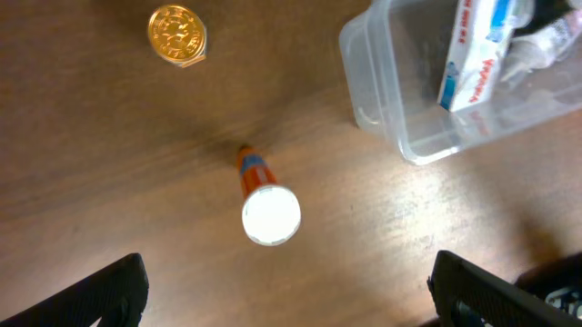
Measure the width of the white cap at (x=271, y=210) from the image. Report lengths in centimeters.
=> Side to side, the width of the white cap at (x=271, y=210) is about 3.4 centimetres.
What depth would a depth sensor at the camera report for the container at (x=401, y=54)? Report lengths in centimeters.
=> In camera coordinates, the container at (x=401, y=54) has a depth of 31.0 centimetres.
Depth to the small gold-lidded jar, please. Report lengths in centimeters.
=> The photo places the small gold-lidded jar at a depth of 21.3 centimetres.
